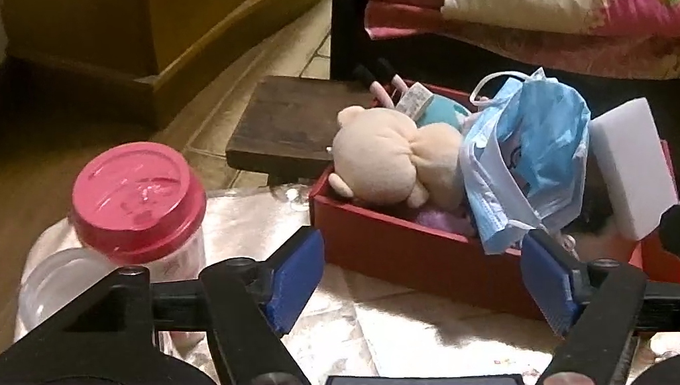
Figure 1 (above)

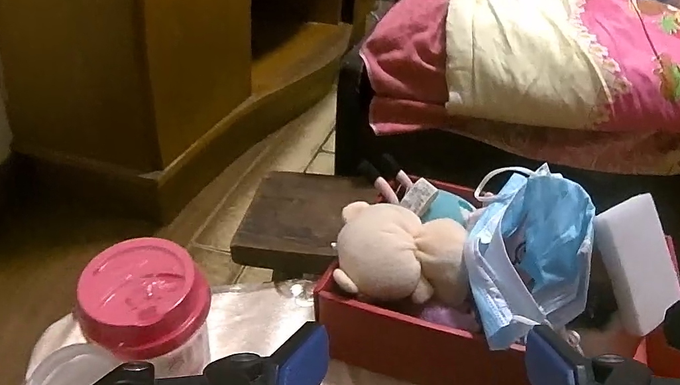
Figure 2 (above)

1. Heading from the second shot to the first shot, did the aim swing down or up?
down
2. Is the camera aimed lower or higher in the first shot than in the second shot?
lower
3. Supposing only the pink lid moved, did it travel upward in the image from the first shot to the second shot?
no
